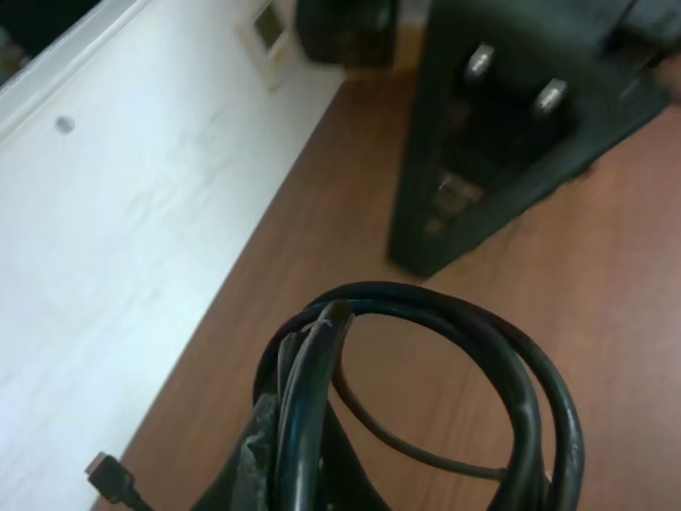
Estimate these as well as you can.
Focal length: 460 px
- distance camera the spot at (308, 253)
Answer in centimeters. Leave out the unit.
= 70.9
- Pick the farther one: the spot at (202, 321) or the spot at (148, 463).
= spot at (202, 321)
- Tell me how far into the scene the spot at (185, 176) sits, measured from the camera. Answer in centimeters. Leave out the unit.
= 66.5
